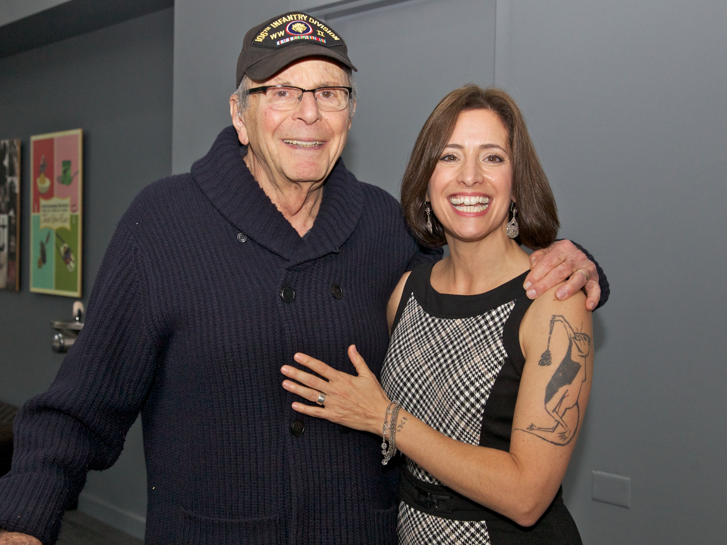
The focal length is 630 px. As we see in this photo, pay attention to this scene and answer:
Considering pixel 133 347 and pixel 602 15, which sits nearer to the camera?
pixel 133 347

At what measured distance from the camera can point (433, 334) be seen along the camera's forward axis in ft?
4.71

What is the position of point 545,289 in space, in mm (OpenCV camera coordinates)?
(378, 36, 1297)

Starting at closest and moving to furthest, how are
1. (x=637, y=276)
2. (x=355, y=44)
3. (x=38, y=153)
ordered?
(x=637, y=276) → (x=355, y=44) → (x=38, y=153)

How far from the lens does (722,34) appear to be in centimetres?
176

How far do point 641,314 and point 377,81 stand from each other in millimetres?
1364

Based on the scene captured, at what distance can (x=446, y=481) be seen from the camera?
125cm

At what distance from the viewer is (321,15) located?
2657 mm

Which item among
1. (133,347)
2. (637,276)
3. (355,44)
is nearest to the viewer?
(133,347)

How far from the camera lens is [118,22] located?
394 cm

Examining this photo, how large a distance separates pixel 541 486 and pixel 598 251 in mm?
1043

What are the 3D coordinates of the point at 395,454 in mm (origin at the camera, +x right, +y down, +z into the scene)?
(79, 443, 1527)

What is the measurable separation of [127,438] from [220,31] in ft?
7.91

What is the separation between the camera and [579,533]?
5.62ft

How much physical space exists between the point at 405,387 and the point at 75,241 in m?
3.43

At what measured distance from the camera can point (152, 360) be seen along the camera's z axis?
1342 millimetres

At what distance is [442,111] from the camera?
1.43 meters

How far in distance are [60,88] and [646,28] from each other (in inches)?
154

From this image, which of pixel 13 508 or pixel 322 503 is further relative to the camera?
pixel 322 503

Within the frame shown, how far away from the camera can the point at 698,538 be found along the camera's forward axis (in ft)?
6.05

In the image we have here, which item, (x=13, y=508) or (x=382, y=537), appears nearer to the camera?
(x=13, y=508)

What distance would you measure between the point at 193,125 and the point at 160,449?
1.97 m

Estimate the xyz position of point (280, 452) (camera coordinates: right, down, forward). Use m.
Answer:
(-0.17, 0.38, 1.33)
